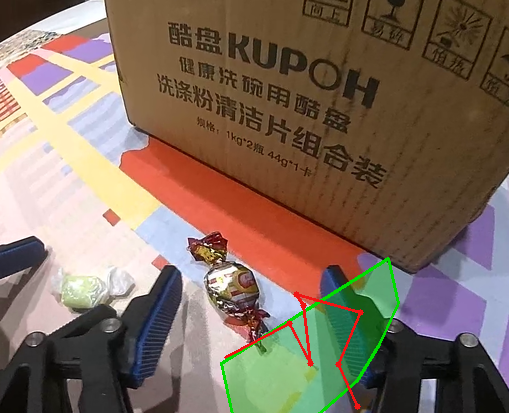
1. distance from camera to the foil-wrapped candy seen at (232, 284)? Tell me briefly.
4.9 inches, roughly.
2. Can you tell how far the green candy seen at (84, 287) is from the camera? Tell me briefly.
Somewhere near 4.7 inches.
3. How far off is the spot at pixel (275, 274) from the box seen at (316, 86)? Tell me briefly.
About 3.7 inches apart.
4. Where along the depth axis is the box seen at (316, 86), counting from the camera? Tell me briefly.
Roughly 3.9 inches from the viewpoint.
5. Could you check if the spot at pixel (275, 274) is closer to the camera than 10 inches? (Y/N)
Y
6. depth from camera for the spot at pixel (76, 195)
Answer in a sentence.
The spot at pixel (76, 195) sits about 6.6 inches away.
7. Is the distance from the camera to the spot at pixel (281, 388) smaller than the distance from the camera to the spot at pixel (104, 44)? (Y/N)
Y
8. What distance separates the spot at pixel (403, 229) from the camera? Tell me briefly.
Roughly 4.8 inches.
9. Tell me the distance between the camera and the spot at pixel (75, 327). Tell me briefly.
About 3.7 inches from the camera.
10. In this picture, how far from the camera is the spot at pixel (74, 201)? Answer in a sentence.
That's 6.5 inches.
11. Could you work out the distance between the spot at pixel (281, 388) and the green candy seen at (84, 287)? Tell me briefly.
approx 4.2 inches
